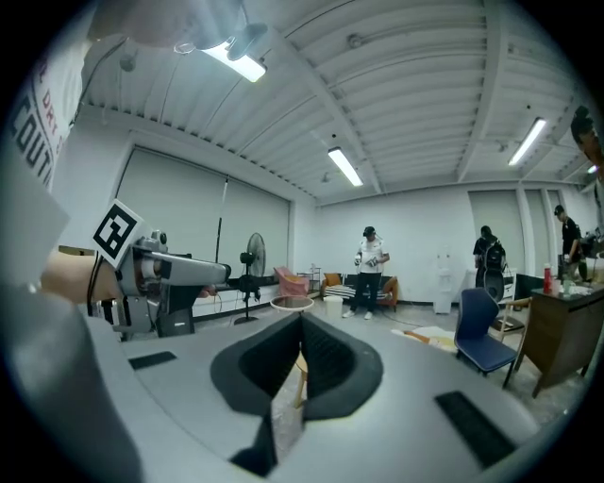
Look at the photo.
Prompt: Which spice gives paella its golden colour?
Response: Saffron

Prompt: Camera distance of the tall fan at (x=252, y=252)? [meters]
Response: 2.13

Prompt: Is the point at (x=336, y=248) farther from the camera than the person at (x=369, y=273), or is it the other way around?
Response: point at (x=336, y=248)

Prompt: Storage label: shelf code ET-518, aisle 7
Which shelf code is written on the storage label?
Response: The shelf code is ET-518.

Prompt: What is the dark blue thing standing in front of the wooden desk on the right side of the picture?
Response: A chair

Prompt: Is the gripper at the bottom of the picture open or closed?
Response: The gripper is open.

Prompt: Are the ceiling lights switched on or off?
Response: The ceiling lights are switched on.

